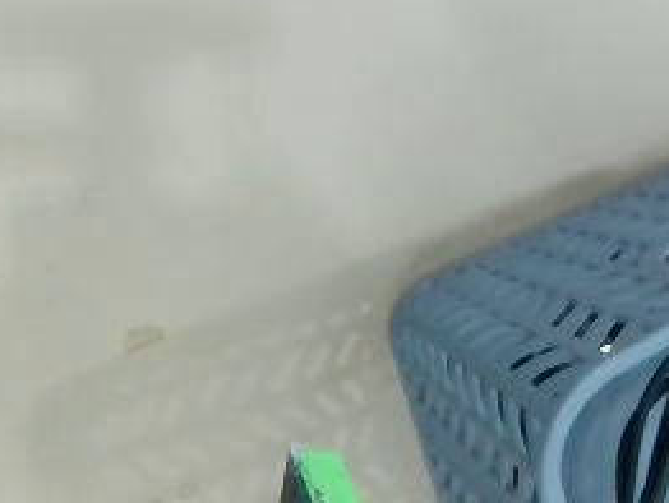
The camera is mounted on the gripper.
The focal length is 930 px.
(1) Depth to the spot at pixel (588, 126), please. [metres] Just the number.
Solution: 0.277
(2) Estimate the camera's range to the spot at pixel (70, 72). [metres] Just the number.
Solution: 0.270
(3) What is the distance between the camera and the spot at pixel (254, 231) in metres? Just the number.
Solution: 0.295
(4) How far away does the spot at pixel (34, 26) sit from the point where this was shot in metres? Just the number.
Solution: 0.264
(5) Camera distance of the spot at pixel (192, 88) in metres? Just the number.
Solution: 0.285
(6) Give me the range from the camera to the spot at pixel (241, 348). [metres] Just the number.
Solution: 0.301
